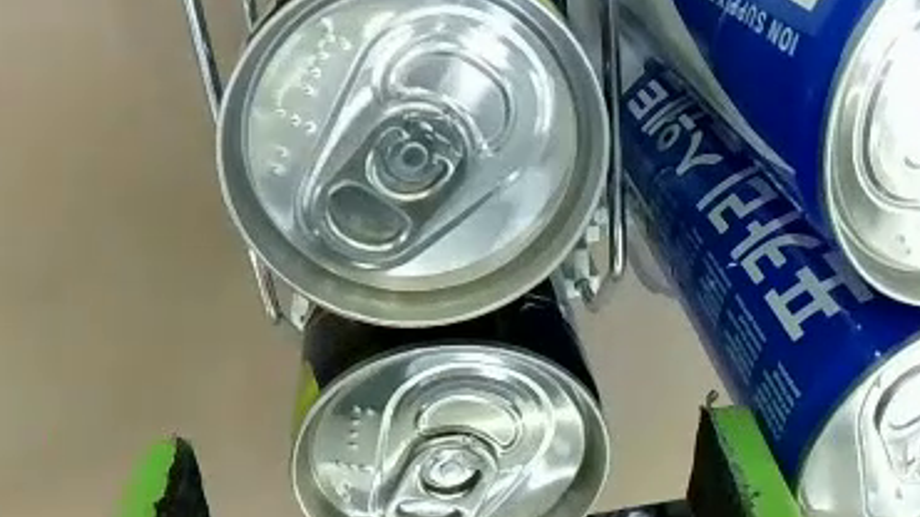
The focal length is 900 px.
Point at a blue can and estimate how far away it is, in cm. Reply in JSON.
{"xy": [903, 416], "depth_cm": 11.7}
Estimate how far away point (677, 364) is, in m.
0.285
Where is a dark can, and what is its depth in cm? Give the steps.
Pixel: (448, 448)
Edge pixels: (294, 451), (603, 420)
Size in pixels = √((603 - 294)² + (451 - 420)²) = 311 px
True size ≈ 4.9 cm
Depth = focal length · true size / size in pixels = 900 · 4.9 / 311 = 14.2 cm
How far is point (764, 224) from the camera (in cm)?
15.2
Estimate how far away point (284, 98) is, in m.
0.114
